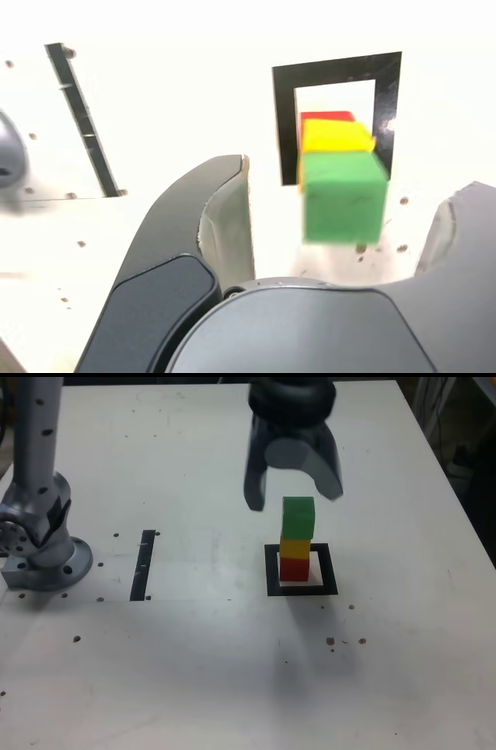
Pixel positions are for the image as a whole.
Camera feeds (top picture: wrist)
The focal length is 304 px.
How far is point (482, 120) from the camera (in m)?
0.237
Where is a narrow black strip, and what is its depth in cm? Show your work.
Position in the image: (83, 120)
Opposite edges: (52, 44), (113, 196)
Apparent size = √((113 - 52)² + (196 - 44)²) = 164 px
Physical size ≈ 14.8 cm
Distance from the camera = focal length · physical size / apparent size = 304 · 14.8 / 164 = 27.4 cm
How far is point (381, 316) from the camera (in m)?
0.054
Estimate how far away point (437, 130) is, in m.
0.245
